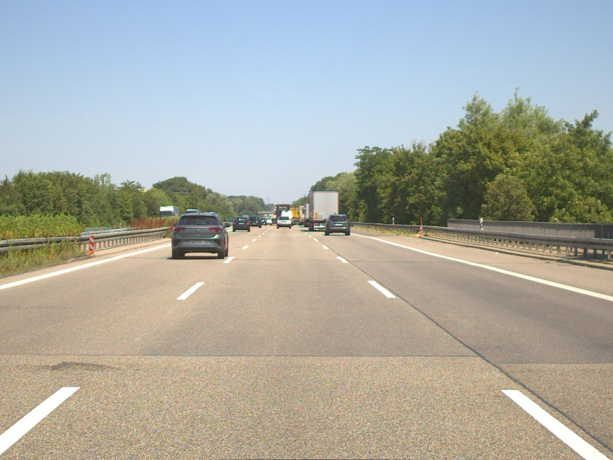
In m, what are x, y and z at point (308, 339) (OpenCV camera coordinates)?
(0.03, 1.33, 16.06)

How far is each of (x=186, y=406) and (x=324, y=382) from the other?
1966 millimetres

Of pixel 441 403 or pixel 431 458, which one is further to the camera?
pixel 441 403

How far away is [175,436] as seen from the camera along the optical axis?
9.06 m

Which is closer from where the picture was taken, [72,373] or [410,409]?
[410,409]

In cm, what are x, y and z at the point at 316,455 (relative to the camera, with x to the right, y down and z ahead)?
(7, 144, 842)

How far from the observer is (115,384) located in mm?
11785

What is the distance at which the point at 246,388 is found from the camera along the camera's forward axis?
11.6m

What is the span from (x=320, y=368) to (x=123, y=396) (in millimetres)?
2705

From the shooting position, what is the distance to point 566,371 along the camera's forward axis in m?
13.0

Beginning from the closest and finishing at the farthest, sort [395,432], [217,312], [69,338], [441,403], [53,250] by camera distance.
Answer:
[395,432] < [441,403] < [69,338] < [217,312] < [53,250]

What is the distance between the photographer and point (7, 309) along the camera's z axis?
20.8 metres

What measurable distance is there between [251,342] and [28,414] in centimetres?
600

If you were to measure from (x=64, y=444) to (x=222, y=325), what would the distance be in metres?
9.51

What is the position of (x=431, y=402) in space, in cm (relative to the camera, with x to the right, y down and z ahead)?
(103, 142, 1087)

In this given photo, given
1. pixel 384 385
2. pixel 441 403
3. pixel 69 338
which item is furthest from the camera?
pixel 69 338

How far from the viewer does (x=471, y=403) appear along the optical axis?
10.8 meters

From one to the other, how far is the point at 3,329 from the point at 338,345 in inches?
187

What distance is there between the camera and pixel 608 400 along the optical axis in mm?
11061

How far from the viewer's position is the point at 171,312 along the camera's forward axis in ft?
66.9

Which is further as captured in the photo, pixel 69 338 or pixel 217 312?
pixel 217 312

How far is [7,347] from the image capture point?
14.8 m

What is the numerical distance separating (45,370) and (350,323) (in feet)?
21.8
